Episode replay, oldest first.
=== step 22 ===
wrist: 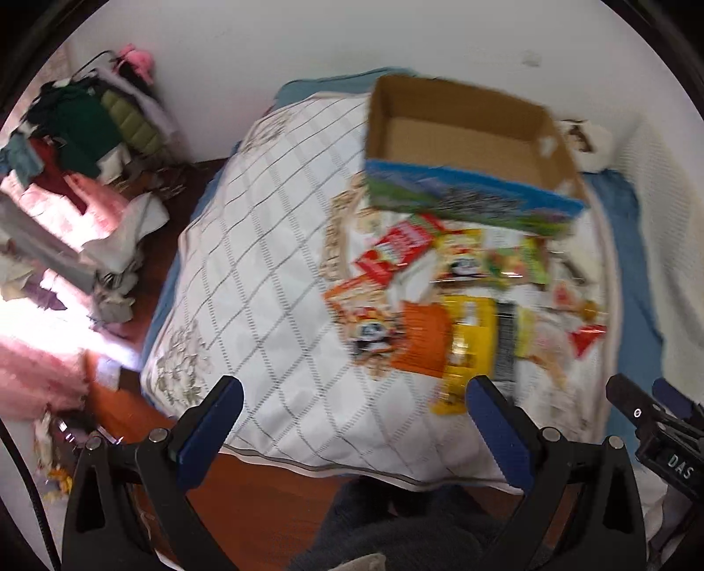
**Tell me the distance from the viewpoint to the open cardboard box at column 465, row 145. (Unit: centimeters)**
38.5 centimeters

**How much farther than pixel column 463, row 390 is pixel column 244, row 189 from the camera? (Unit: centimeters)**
10.0 centimeters

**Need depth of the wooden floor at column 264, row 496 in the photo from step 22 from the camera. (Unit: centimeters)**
92.6 centimeters

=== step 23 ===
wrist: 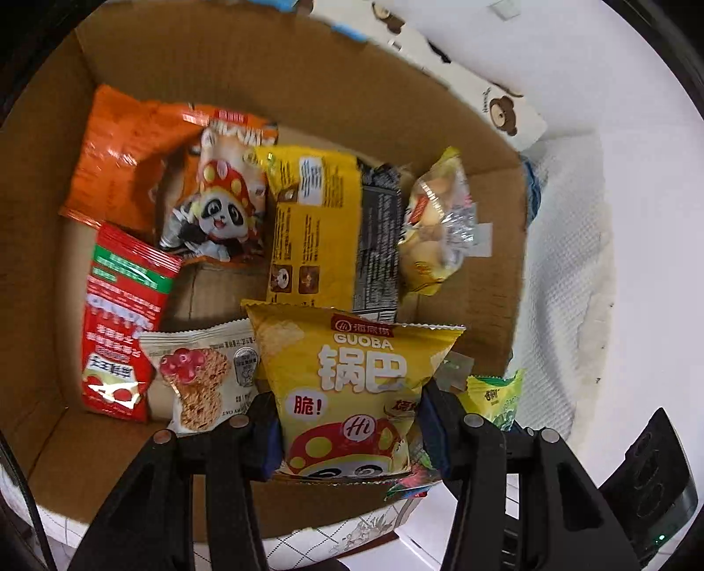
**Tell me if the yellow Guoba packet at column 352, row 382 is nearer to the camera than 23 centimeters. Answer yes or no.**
yes

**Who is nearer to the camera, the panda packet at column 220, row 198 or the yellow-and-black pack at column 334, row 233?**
the panda packet

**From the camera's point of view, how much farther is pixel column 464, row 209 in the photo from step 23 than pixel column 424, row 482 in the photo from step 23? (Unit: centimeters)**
4.0 centimeters

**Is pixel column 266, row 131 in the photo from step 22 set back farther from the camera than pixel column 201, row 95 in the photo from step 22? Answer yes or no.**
no

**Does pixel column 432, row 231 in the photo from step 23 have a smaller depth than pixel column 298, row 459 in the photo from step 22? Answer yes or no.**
yes

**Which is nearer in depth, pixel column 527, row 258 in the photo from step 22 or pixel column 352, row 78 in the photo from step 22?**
pixel column 527, row 258 in the photo from step 22

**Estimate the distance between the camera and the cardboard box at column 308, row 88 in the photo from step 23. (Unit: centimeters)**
12.2 centimeters

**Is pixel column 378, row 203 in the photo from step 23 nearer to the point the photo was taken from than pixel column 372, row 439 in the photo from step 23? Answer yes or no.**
no

